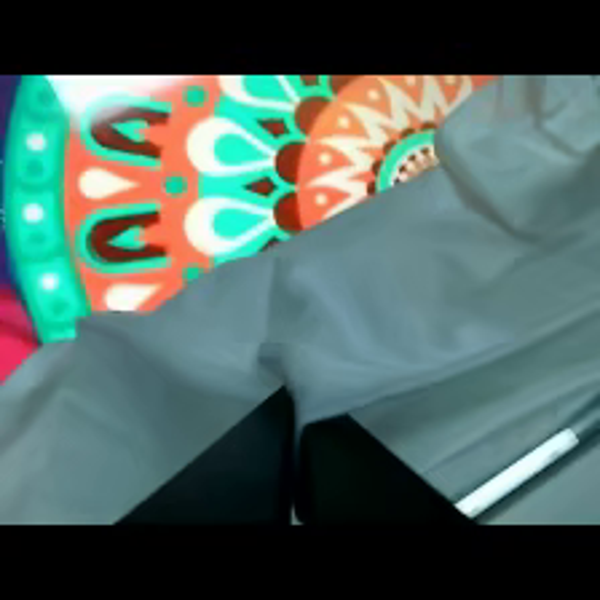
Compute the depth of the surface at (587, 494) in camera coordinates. 453 mm
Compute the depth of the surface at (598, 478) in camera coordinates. 454 mm
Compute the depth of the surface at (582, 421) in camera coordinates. 454 mm
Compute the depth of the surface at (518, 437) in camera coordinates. 437 mm
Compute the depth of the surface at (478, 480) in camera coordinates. 432 mm
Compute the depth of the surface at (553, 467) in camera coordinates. 449 mm
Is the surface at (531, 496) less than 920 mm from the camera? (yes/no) yes
